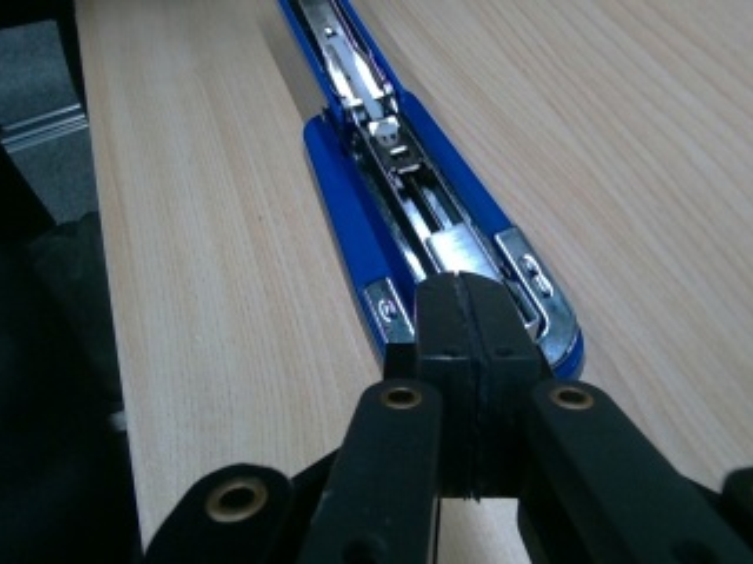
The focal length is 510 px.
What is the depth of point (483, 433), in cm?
7.4
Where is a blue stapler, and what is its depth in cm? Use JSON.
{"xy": [422, 226], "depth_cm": 15.0}
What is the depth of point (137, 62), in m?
0.246
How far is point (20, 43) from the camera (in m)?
1.343
